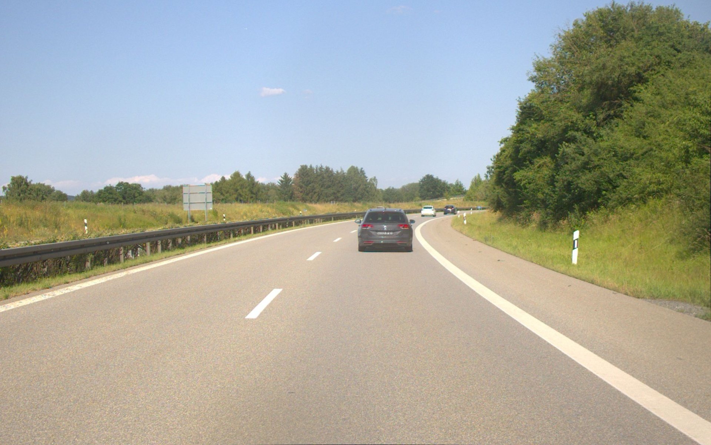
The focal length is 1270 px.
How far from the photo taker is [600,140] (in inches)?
2208

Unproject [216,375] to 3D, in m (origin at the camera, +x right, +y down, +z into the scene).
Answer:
(-1.21, 1.38, 11.20)

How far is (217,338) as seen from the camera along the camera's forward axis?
46.8ft

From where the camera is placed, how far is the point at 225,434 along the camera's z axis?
838 centimetres

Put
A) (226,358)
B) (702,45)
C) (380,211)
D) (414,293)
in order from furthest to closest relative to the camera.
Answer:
(702,45) > (380,211) > (414,293) > (226,358)

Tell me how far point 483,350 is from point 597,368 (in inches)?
67.0

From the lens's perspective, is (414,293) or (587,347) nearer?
(587,347)

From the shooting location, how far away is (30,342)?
13.7 meters

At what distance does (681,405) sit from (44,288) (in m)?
14.4

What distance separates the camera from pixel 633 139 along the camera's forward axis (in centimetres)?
4948

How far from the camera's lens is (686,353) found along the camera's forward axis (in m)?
13.2

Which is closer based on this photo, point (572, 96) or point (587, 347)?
point (587, 347)

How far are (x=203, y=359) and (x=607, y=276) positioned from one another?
14.1m

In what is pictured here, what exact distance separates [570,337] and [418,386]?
14.7 feet

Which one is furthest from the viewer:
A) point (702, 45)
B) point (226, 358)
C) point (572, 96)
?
point (572, 96)

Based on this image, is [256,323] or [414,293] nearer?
[256,323]

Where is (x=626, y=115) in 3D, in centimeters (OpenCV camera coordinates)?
(1239, -464, 5761)

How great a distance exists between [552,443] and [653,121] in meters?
43.5

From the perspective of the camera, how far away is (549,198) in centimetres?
6937

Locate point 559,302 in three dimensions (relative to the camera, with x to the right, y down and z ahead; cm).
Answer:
(320, 131, 1968)

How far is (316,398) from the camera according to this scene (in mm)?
9986

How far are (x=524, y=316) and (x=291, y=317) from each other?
10.5 ft

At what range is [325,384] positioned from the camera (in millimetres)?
10729
